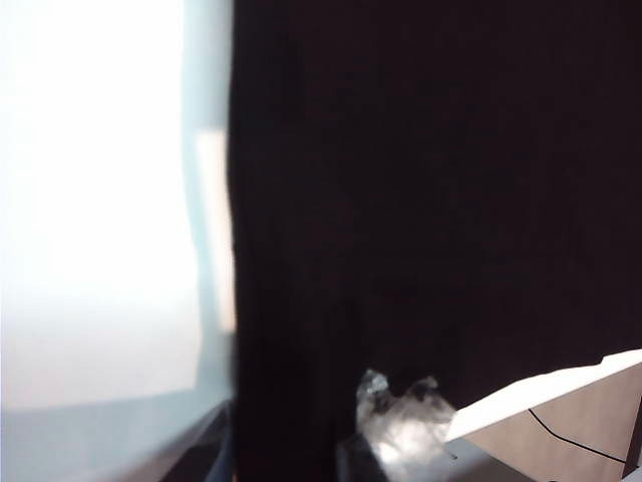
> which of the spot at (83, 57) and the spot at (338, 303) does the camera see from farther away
spot at (338, 303)
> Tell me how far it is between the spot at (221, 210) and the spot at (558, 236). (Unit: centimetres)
12.0
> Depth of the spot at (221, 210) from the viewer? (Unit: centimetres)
9.3
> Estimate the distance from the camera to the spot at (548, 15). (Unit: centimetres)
13.0
